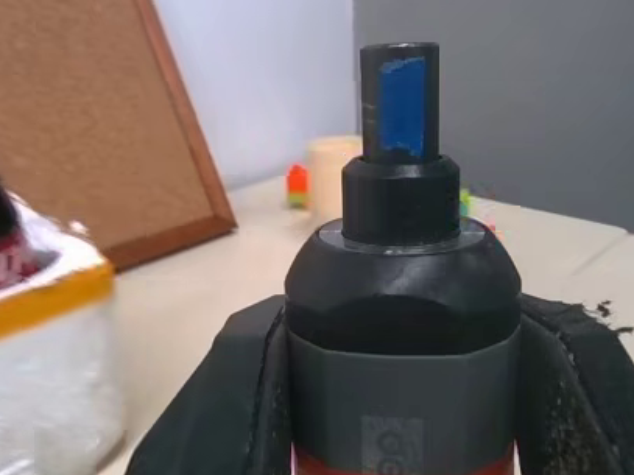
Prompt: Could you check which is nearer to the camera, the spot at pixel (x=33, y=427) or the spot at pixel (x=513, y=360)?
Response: Looks like the spot at pixel (x=513, y=360).

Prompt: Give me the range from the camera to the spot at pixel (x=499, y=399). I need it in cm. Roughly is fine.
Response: Around 8 cm.

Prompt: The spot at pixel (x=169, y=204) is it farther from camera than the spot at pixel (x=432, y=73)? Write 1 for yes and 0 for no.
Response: 1

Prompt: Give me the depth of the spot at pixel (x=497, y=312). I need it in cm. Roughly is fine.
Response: 8 cm.

